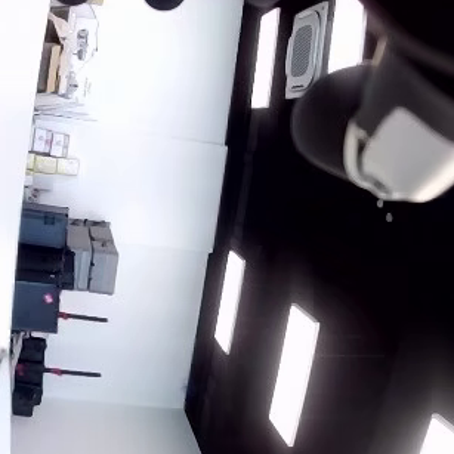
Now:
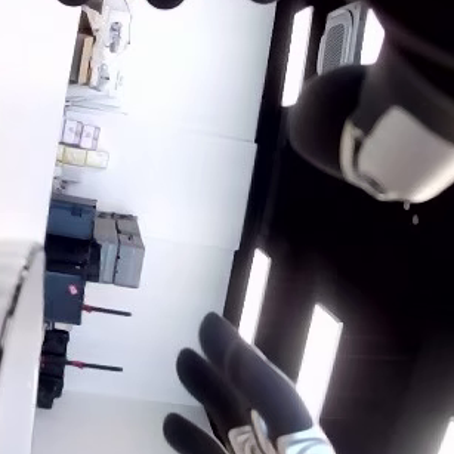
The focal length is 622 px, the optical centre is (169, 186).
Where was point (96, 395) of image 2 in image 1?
[76, 401]
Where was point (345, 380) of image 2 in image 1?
[324, 380]
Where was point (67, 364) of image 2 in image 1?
[45, 371]
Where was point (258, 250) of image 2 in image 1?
[231, 252]
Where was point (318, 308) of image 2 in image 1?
[294, 308]
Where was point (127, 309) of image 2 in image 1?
[103, 315]
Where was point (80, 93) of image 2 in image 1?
[49, 102]
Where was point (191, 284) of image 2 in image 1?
[166, 288]
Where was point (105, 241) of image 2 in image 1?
[79, 249]
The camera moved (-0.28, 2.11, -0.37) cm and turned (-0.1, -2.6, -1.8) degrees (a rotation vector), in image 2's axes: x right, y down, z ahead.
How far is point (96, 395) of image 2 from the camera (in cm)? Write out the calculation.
In image 1: (76, 401)
Lens distortion: too large to triangulate
Depth ≈ 386.2 cm
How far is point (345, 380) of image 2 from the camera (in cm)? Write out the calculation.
In image 1: (324, 380)
Lens distortion: too large to triangulate
Depth ≈ 253.3 cm
